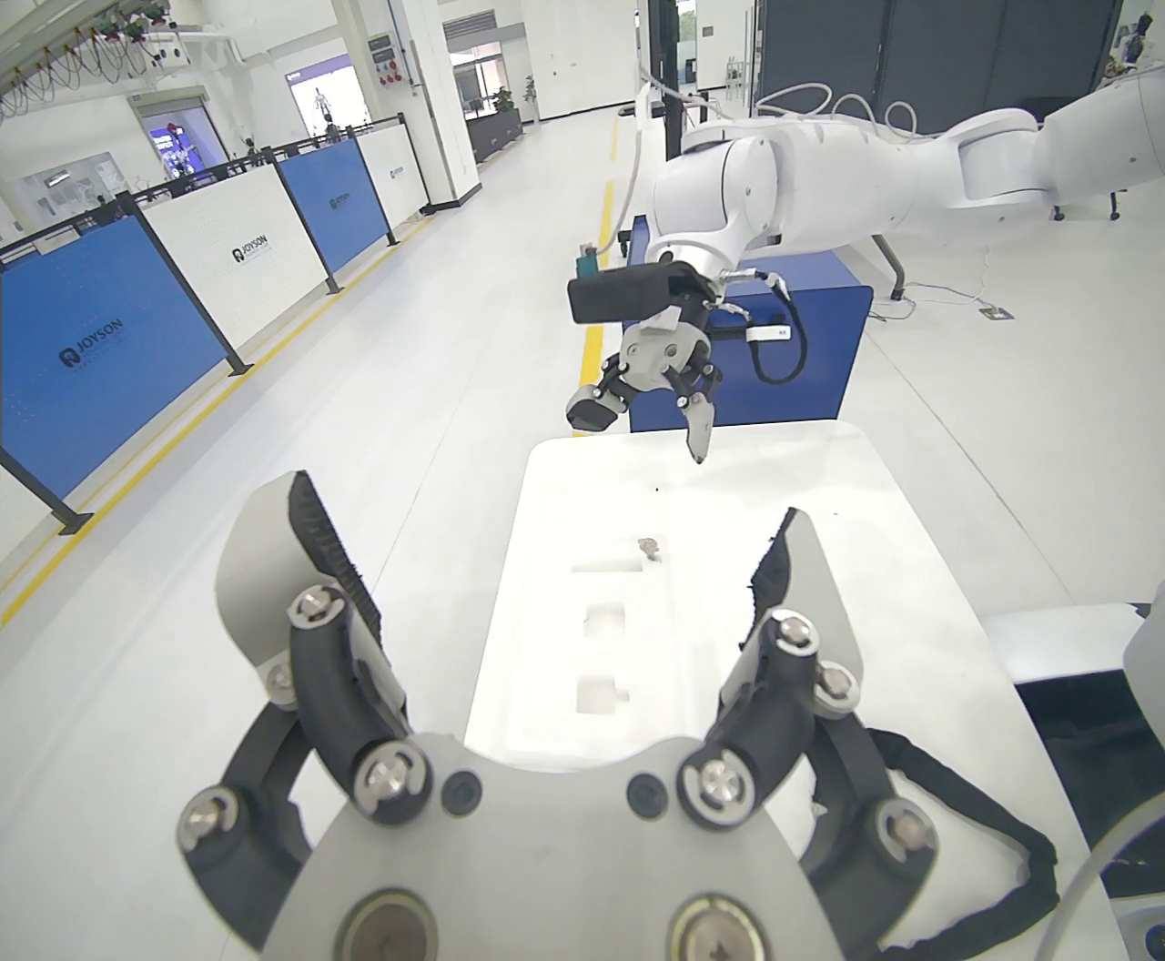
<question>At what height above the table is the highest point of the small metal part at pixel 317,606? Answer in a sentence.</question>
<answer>It reaches 45.1 cm.</answer>
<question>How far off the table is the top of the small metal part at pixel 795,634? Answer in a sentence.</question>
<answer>It reaches 43.3 cm.</answer>
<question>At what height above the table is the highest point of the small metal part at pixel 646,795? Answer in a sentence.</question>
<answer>Its top is 44.1 cm up.</answer>
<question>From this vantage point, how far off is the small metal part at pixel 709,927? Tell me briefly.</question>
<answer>Estimated at 4.7 cm.</answer>
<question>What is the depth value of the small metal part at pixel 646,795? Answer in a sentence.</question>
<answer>That's 6.0 cm.</answer>
